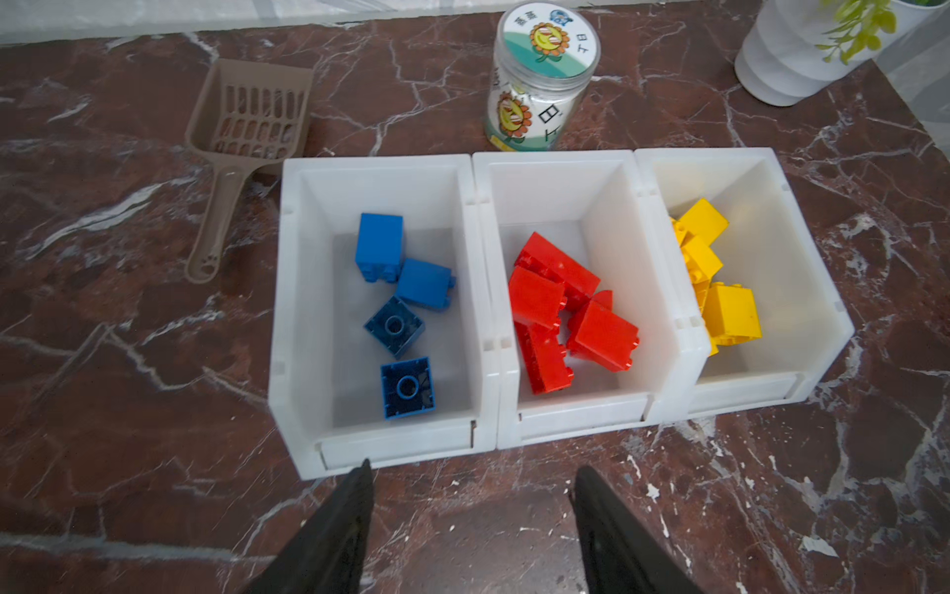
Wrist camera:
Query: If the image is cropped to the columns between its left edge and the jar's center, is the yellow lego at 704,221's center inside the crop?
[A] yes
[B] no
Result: [B] no
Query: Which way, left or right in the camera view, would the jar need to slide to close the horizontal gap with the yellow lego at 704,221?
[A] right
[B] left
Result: [A] right
